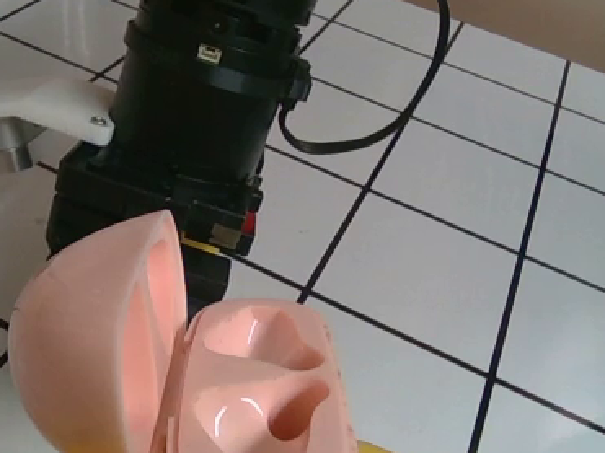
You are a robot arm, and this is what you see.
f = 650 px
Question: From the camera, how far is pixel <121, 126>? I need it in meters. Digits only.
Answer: 0.214

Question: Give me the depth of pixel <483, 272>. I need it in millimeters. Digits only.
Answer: 378

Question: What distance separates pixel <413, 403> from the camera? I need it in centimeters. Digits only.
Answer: 30.3

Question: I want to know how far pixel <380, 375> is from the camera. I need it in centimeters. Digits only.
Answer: 31.0

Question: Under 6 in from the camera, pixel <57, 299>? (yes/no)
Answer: yes

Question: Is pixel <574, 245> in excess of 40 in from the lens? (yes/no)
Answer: no

